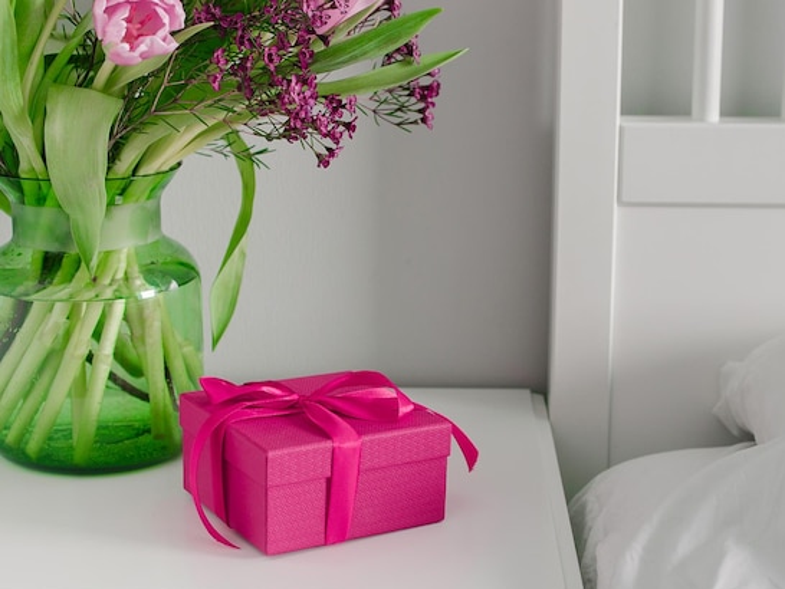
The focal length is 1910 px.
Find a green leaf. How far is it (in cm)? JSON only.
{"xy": [236, 247], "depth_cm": 126.9}
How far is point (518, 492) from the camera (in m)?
1.215
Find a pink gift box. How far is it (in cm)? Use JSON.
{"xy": [301, 469], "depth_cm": 110.0}
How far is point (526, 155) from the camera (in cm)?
139.4
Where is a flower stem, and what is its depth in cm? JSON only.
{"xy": [97, 382], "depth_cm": 118.3}
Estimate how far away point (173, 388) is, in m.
1.218
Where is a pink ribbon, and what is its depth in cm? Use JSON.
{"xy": [319, 414], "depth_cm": 113.4}
